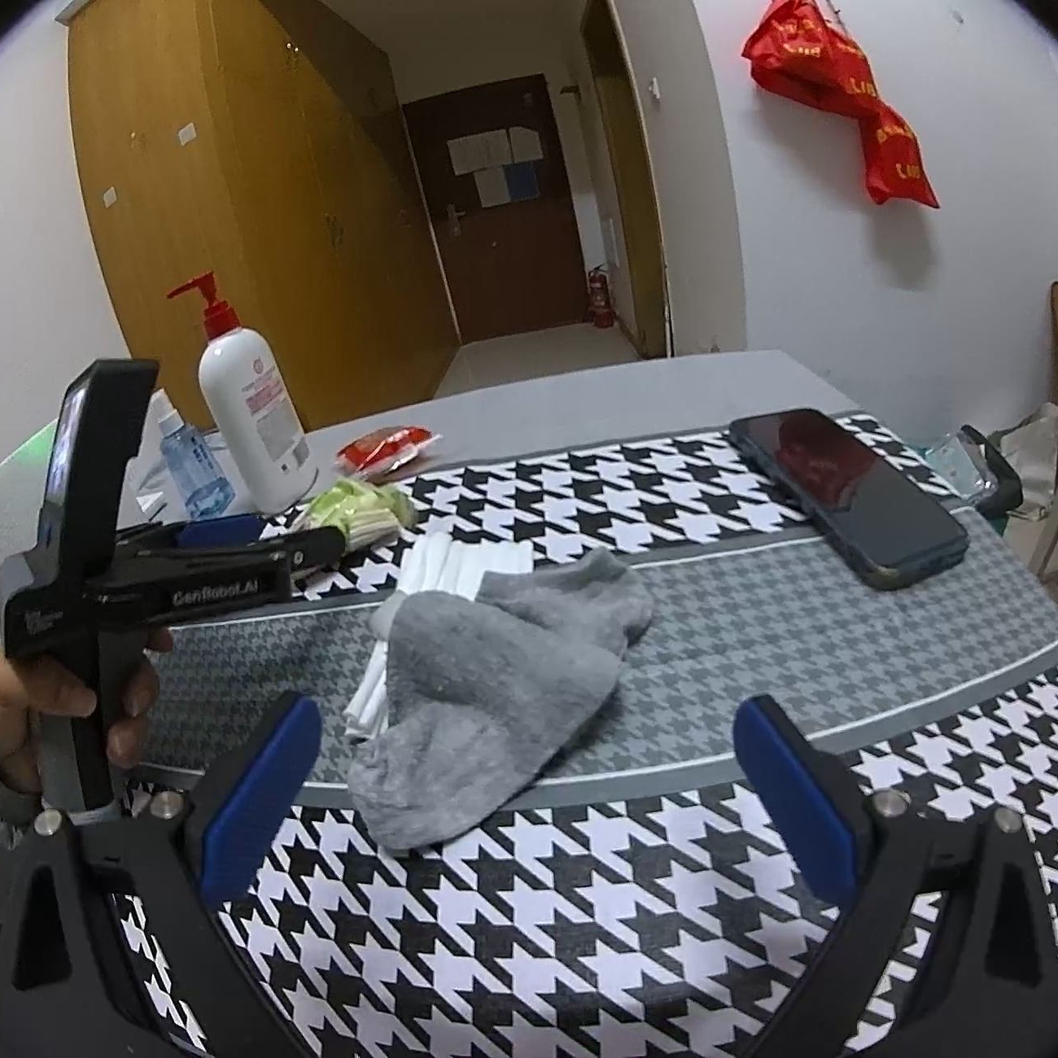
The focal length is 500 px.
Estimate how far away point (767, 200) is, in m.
0.866
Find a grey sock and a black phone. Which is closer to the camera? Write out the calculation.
Grey sock: at (495, 681), depth ≈ 16.1 cm
Black phone: at (893, 534), depth ≈ 19.4 cm
Compare the depths: 16.1 < 19.4
Answer: grey sock
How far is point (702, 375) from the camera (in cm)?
40.5
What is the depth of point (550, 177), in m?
2.827
